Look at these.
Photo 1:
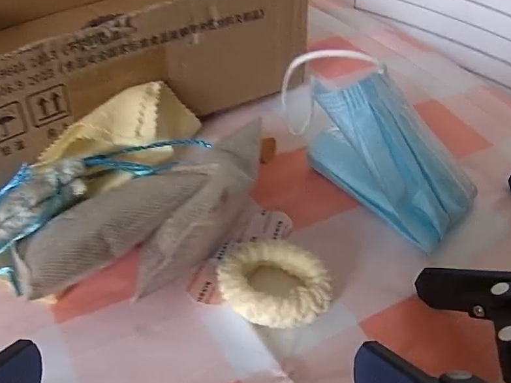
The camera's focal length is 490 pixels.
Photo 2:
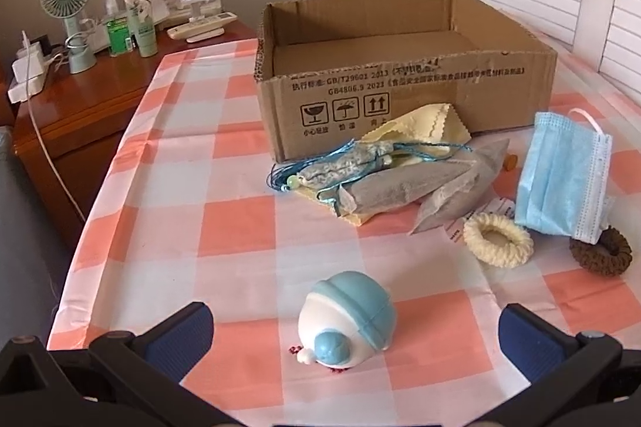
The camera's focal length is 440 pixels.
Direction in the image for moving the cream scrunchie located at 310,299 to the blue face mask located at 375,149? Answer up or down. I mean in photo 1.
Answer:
Up.
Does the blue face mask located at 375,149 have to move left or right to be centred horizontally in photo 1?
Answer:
Left.
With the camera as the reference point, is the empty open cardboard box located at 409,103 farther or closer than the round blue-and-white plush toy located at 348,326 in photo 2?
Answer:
Farther.
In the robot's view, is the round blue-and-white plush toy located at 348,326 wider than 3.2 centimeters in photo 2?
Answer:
Yes.
